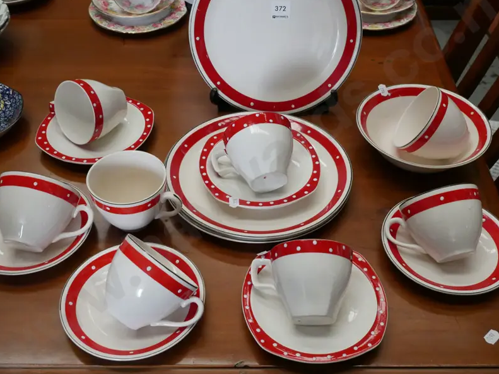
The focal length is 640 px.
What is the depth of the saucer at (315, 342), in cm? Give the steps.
Edge pixels: (241, 308), (388, 308)
Real size ≈ 16.1 cm
Size in pixels = 388 − 241 = 147 px
Depth = focal length × real size / size in pixels = 640 × 16.1 / 147 = 70.1 cm
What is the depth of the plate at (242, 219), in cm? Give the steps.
Edge pixels: (166, 178), (352, 178)
Real size ≈ 23.6 cm
Size in pixels = 352 − 166 = 186 px
Depth = focal length × real size / size in pixels = 640 × 23.6 / 186 = 81.2 cm
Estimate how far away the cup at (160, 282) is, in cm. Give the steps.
Edge pixels: (105, 301), (203, 301)
Real size ≈ 9.9 cm
Size in pixels = 203 − 105 = 98 px
Depth = focal length × real size / size in pixels = 640 × 9.9 / 98 = 64.7 cm
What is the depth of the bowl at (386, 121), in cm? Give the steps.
Edge pixels: (357, 128), (491, 129)
Real size ≈ 18.0 cm
Size in pixels = √((491 − 357)² + (129 − 128)²) = 134 px
Depth = focal length × real size / size in pixels = 640 × 18.0 / 134 = 86.0 cm
